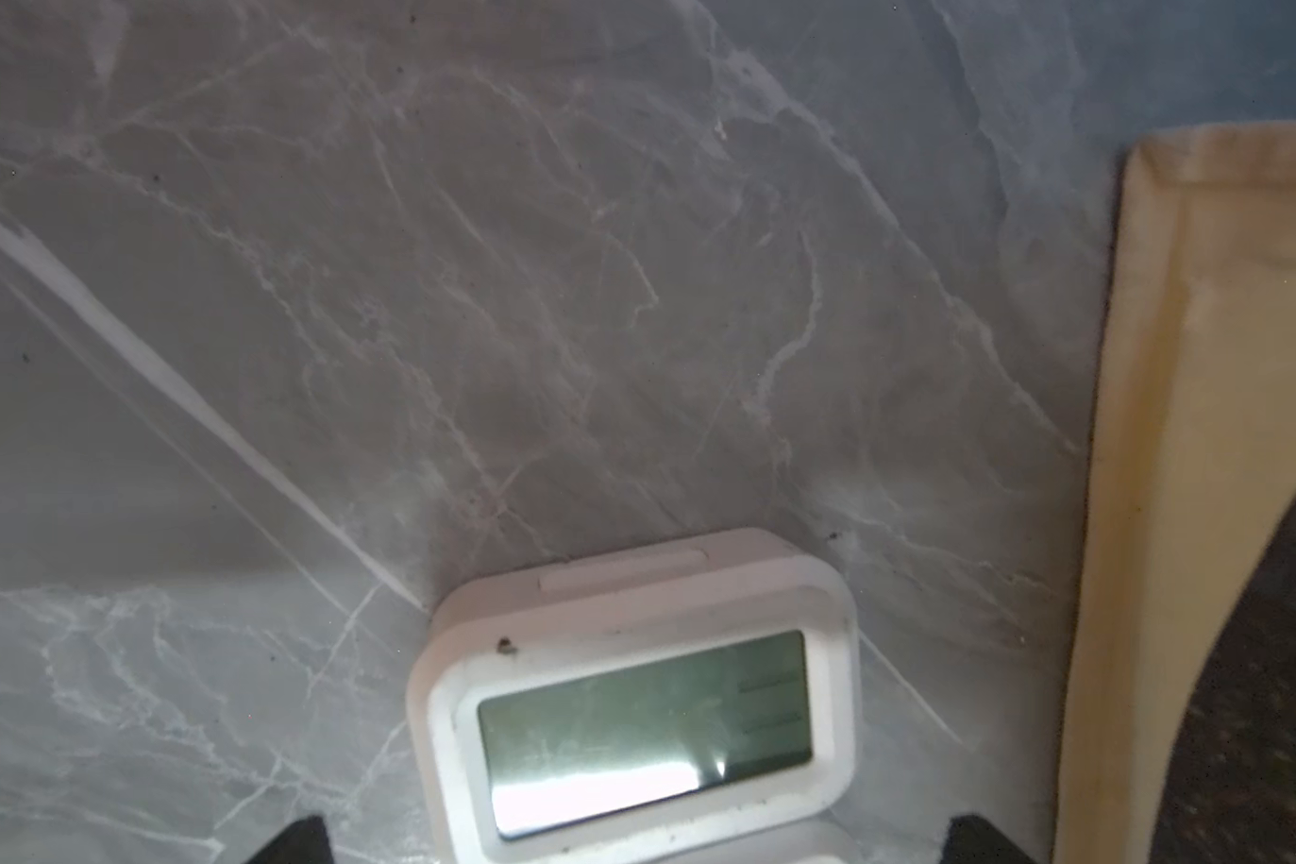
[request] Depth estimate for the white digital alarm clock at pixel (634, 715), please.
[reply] The depth is 12.2 cm.
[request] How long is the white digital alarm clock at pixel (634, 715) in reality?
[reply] Estimated 8.7 cm.
